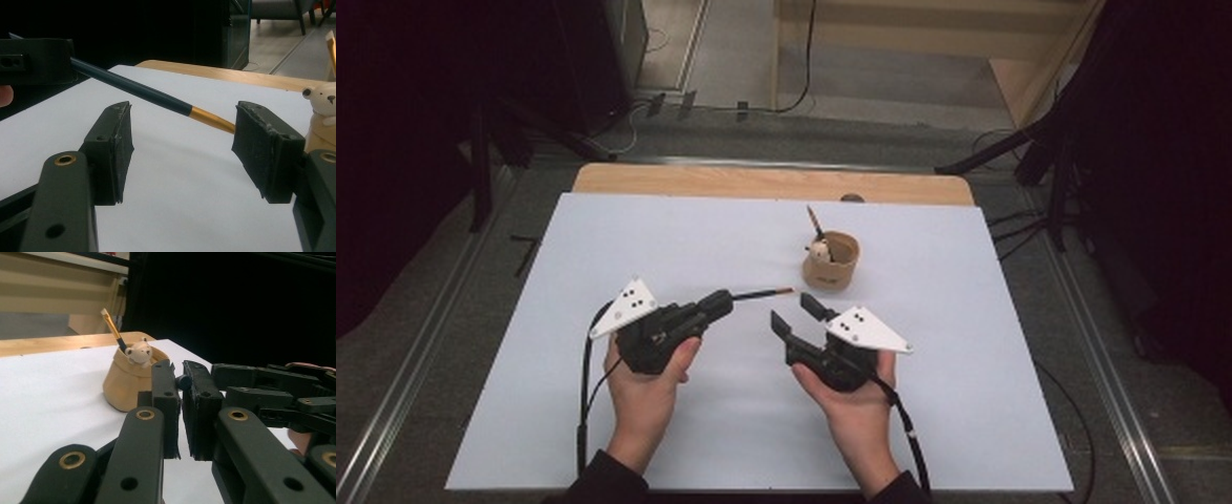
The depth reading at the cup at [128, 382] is 29.6 centimetres.
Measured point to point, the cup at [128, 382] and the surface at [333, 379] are 21.2 centimetres apart.
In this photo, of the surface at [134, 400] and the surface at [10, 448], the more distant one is the surface at [134, 400].
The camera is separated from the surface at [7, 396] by 26.8 centimetres.
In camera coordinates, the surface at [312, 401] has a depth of 15.4 centimetres.
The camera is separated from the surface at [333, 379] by 18.4 centimetres.
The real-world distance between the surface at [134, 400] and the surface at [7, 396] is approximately 15.8 centimetres.
